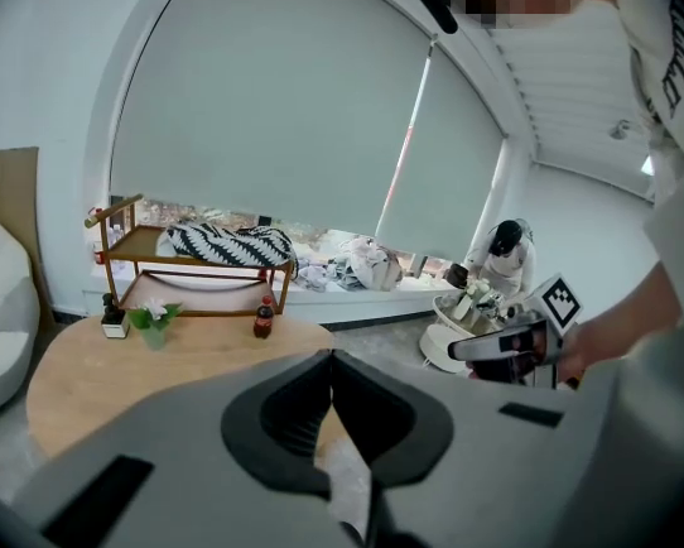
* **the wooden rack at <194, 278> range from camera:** 31.9 inches
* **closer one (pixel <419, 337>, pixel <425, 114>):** Pixel <425, 114>
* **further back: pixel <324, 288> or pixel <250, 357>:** Pixel <324, 288>
